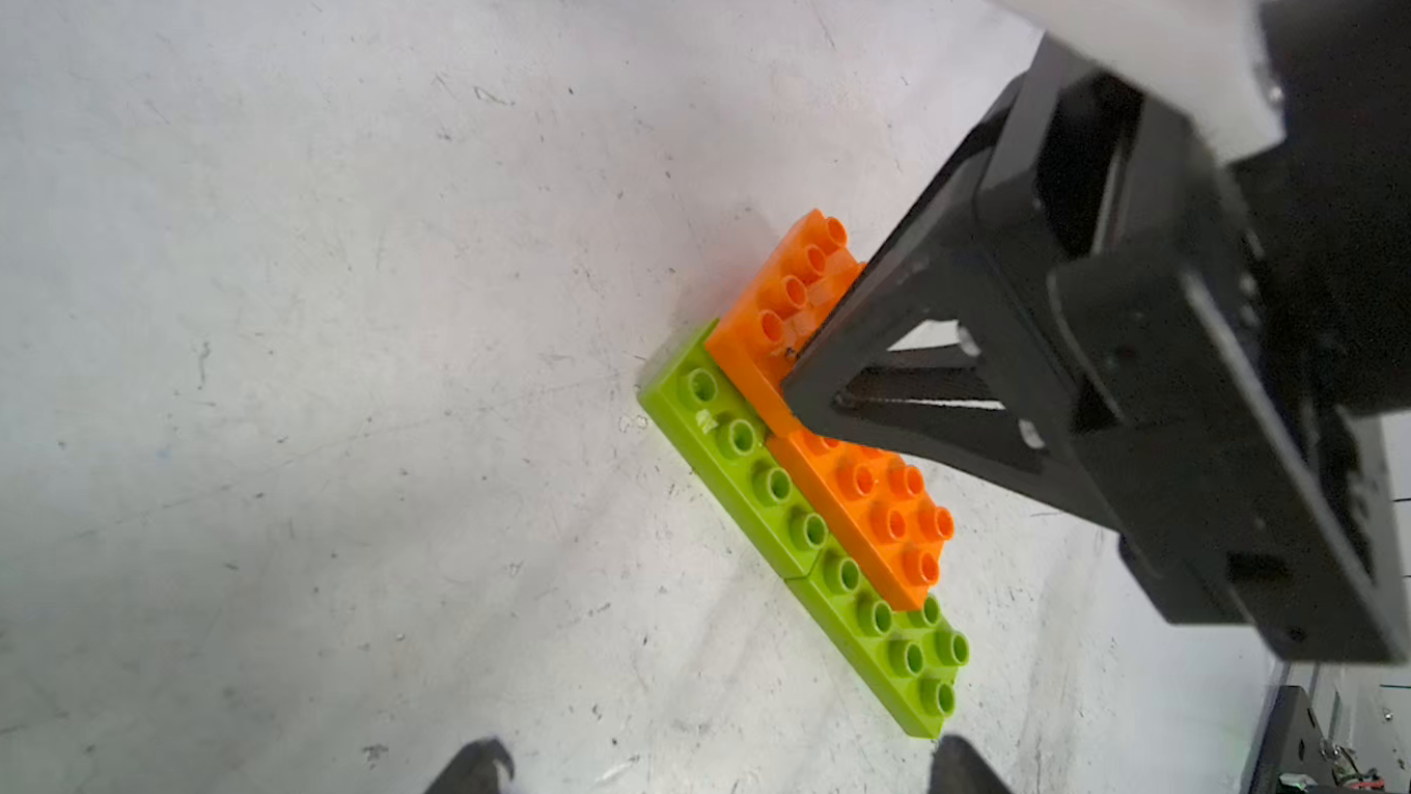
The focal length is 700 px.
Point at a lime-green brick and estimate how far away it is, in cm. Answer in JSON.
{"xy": [691, 400], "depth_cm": 17.1}
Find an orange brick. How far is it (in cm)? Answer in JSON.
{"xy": [864, 490], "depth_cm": 18.5}
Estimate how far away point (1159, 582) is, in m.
0.097
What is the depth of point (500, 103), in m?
0.172
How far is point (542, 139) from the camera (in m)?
0.178
